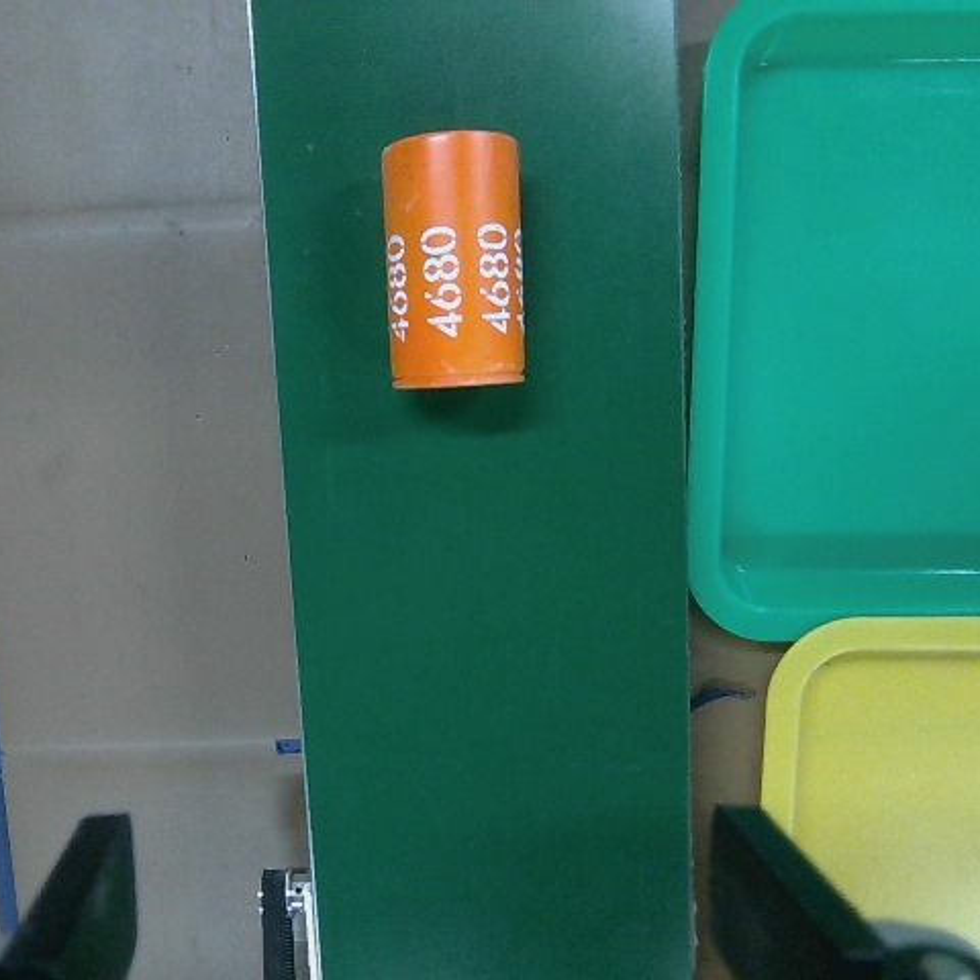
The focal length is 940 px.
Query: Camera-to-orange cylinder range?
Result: roughly 302 millimetres
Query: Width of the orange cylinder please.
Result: roughly 44 millimetres
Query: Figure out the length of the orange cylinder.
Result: roughly 79 millimetres
